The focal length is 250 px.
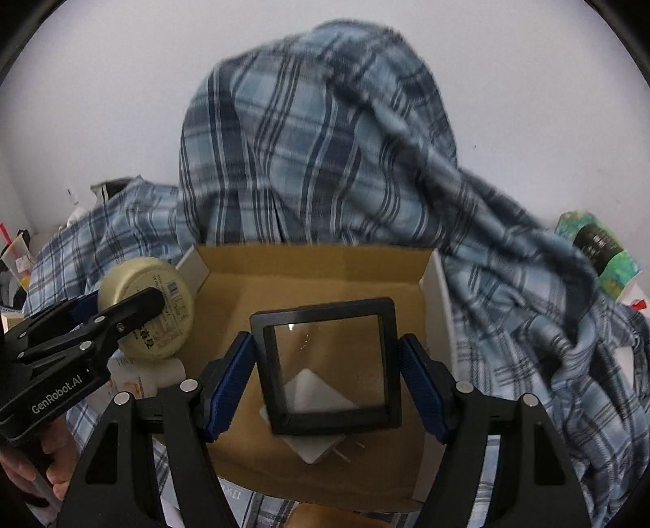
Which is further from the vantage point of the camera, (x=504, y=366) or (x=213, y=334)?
(x=213, y=334)

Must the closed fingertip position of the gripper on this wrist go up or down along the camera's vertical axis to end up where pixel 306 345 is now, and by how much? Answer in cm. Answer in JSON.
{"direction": "down", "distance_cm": 2.1}

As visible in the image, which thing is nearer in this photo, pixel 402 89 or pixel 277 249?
pixel 402 89

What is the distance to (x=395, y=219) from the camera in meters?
0.192

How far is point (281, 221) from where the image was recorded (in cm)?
21.9

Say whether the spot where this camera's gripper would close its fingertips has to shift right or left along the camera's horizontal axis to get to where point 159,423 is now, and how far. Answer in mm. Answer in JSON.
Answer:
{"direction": "left", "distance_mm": 52}

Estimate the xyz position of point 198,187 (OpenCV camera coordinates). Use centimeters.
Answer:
(-11.2, -7.5, 19.4)

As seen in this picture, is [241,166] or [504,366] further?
[241,166]

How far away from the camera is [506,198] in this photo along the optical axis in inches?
5.84

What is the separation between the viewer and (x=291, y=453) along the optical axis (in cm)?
13.0

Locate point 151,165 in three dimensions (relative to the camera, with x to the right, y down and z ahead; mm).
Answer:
(-341, -208, 374)

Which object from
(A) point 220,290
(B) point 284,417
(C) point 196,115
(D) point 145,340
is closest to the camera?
(B) point 284,417

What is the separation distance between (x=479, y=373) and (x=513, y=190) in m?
0.273

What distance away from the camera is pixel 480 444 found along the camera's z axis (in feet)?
0.142

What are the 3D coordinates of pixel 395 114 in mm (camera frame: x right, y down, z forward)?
(47, -104, 137)

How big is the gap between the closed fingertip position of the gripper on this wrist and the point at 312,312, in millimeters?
24

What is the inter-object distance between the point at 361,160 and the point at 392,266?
9.3 cm

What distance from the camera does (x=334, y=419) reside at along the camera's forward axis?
0.349 ft

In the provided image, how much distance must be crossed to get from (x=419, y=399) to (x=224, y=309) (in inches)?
7.83

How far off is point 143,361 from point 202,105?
199mm

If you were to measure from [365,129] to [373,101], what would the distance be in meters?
0.023

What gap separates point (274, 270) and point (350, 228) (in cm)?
8.7

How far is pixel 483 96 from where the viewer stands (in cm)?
19.9

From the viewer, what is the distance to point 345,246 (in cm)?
20.6

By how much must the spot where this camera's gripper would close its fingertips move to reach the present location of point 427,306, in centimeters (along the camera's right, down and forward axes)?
(8.3, -0.9, 5.9)

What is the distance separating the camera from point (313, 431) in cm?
10.4

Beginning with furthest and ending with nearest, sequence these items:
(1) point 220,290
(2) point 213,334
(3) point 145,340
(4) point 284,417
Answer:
(1) point 220,290
(2) point 213,334
(3) point 145,340
(4) point 284,417
